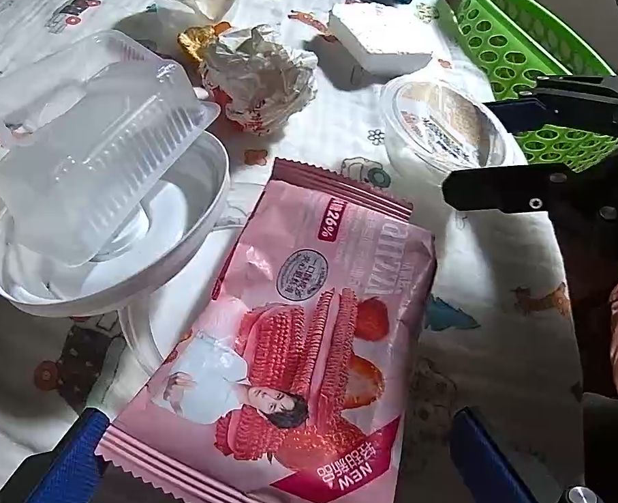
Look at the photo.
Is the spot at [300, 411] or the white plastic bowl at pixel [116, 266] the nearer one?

The spot at [300, 411]

